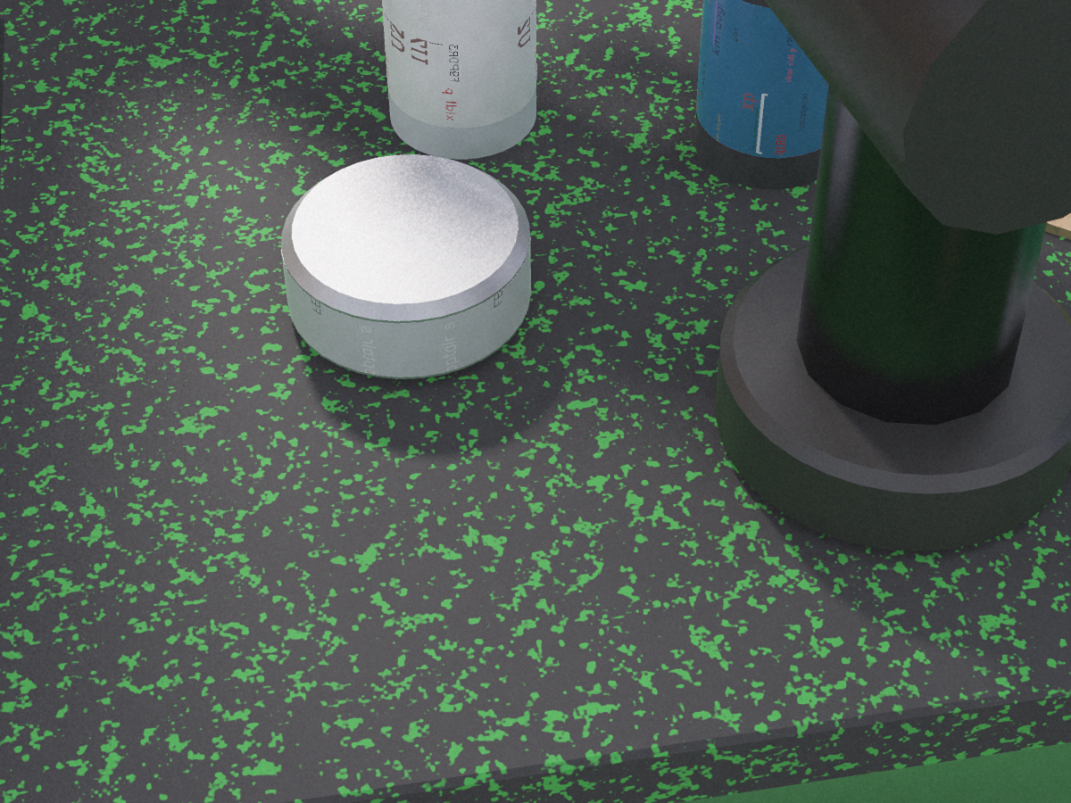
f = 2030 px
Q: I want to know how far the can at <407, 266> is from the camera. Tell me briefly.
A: About 67.5 centimeters from the camera.
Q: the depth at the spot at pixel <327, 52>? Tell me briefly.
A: It's roughly 81.7 centimeters from the lens.
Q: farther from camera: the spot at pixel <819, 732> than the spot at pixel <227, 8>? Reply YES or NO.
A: NO
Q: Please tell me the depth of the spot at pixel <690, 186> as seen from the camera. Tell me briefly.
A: 75.8 centimeters.
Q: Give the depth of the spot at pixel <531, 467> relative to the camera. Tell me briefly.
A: Approximately 66.0 centimeters.
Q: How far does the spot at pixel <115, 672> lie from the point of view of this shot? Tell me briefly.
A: Roughly 60.3 centimeters from the viewpoint.
